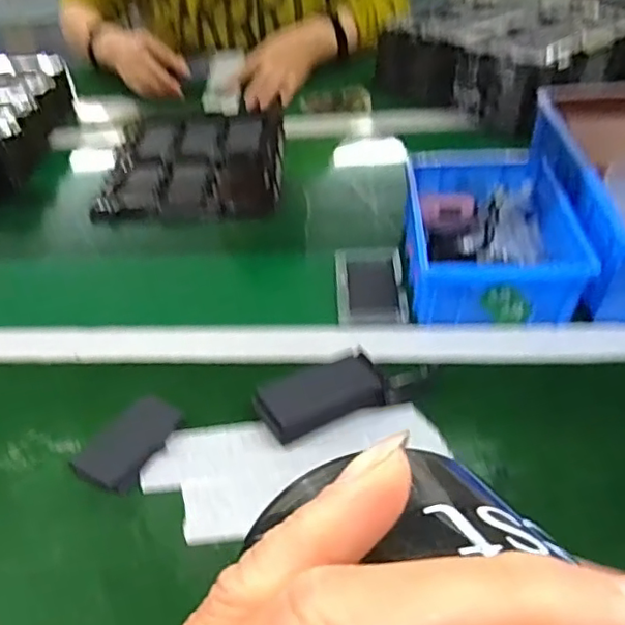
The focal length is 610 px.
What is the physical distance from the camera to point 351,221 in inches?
28.58

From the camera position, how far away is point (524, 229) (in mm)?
658

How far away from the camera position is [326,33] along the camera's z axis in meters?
1.055

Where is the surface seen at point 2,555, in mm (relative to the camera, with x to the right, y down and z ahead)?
(-209, 162, 366)

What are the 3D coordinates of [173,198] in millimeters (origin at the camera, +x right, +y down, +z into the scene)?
(-168, -130, 748)

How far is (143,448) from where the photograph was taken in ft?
1.427

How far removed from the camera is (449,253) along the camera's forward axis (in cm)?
61.8

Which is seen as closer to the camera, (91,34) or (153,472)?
(153,472)

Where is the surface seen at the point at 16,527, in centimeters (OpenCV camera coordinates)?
(-20.7, 14.8, 38.3)

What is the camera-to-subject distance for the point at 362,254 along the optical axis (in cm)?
64.7

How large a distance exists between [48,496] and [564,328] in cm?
45.0

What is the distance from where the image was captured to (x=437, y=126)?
38.01 inches

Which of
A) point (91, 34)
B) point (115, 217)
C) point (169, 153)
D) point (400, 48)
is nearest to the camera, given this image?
point (115, 217)

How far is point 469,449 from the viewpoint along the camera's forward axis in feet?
1.470

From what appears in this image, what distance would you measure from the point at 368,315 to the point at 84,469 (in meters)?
0.290

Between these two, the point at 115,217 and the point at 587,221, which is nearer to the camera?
the point at 587,221

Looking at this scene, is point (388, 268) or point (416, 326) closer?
point (416, 326)

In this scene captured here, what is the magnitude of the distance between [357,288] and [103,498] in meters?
0.317

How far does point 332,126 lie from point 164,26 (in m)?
0.442

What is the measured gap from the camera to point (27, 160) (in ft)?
2.659

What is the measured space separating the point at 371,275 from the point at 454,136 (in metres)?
0.406

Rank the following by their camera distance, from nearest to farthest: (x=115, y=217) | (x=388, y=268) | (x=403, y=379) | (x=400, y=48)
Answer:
(x=403, y=379), (x=388, y=268), (x=115, y=217), (x=400, y=48)

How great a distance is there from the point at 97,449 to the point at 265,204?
391mm
